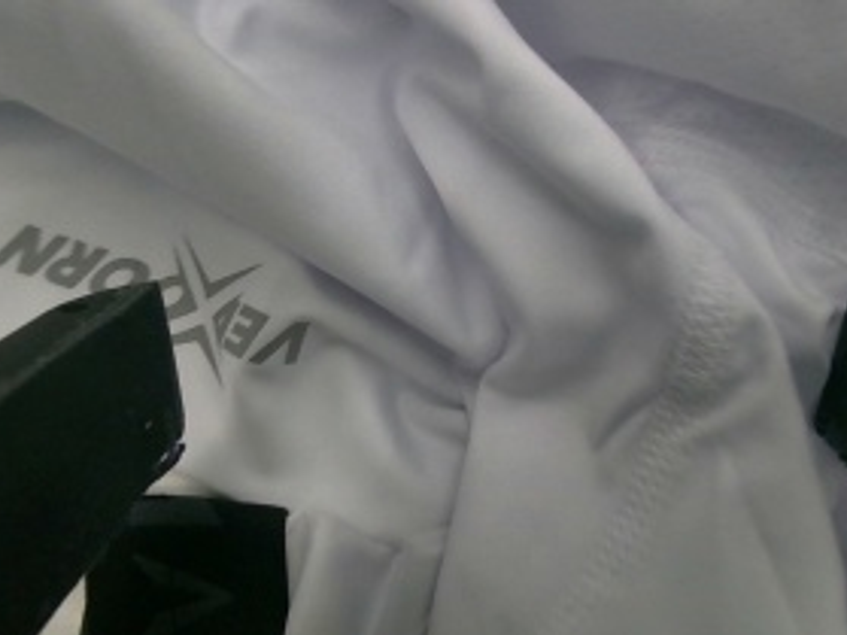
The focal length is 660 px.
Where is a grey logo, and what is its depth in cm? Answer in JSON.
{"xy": [183, 305], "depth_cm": 12.9}
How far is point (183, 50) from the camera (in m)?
0.094
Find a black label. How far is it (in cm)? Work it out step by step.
Position in the image: (183, 624)
Edges: (88, 609), (282, 624)
Size in pixels = sqrt((282 - 88)^2 + (624 - 609)^2) = 195 px
Actual size: about 3.4 cm
Distance = focal length * actual size / size in pixels = 660 * 3.4 / 195 = 11.5 cm
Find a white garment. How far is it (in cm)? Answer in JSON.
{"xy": [535, 378], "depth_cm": 8.9}
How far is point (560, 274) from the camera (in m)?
0.093
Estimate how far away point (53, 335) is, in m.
0.070
